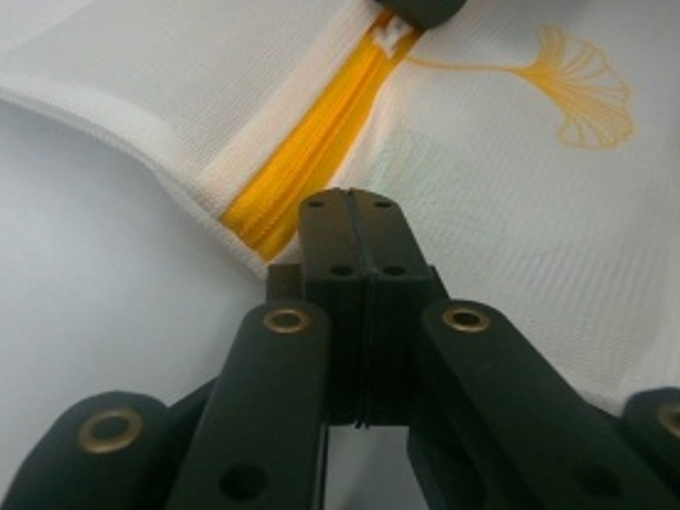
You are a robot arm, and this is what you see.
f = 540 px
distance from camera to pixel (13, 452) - 3.5 inches
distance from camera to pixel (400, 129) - 5.3 inches
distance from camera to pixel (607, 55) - 6.0 inches
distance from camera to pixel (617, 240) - 4.9 inches
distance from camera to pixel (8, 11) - 5.2 inches
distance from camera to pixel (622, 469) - 1.9 inches
